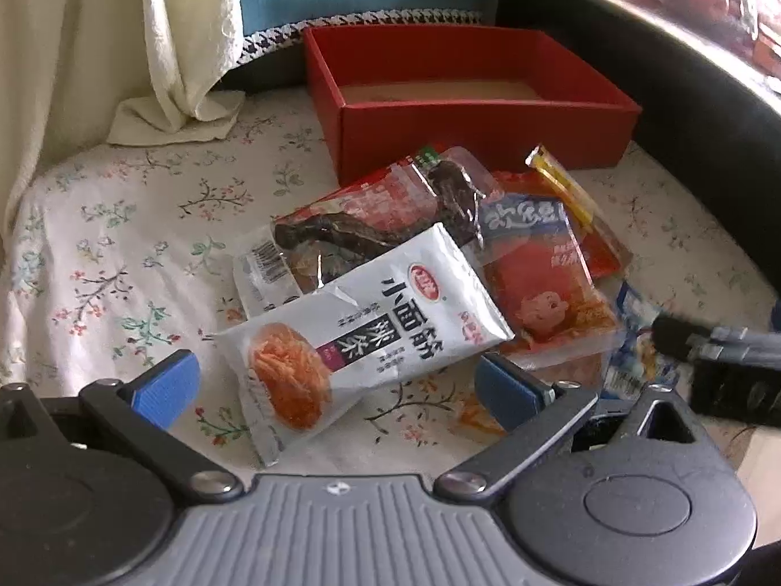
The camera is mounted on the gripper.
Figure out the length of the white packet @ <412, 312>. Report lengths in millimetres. about 140 millimetres
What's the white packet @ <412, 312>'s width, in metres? about 0.057 metres
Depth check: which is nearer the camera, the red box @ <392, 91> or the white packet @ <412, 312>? the white packet
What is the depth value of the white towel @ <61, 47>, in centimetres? about 28.0 centimetres
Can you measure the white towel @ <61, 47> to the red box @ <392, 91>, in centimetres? about 33.3 centimetres
